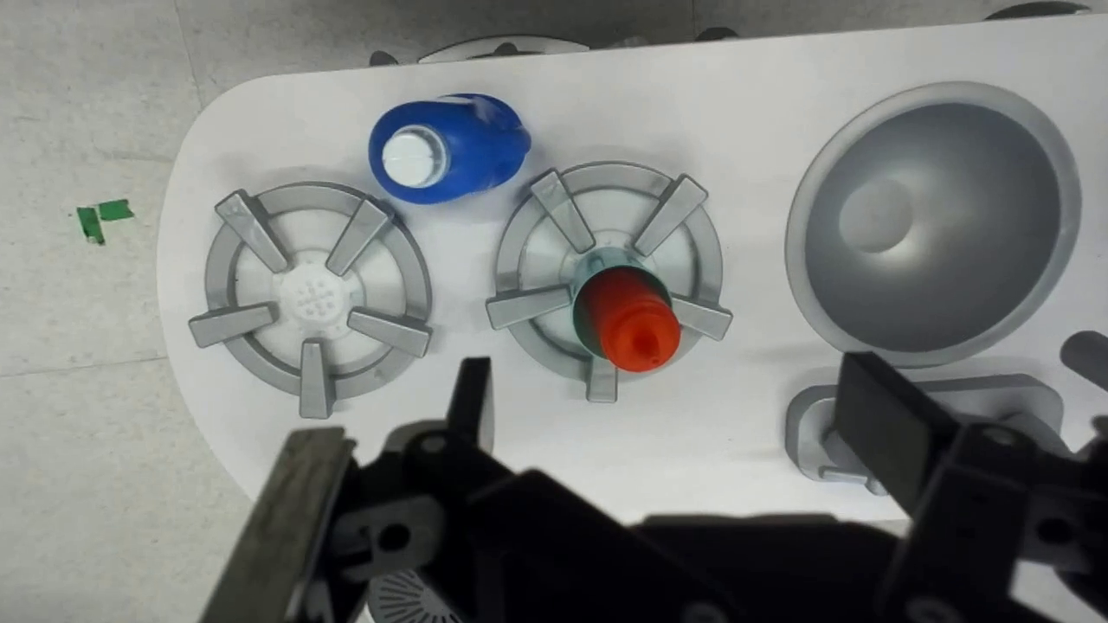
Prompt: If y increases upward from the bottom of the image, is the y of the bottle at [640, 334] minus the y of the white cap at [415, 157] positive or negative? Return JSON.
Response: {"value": "negative"}

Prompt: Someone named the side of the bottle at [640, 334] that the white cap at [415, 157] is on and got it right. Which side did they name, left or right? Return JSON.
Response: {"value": "left"}

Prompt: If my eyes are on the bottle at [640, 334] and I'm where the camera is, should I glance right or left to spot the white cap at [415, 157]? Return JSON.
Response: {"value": "left"}

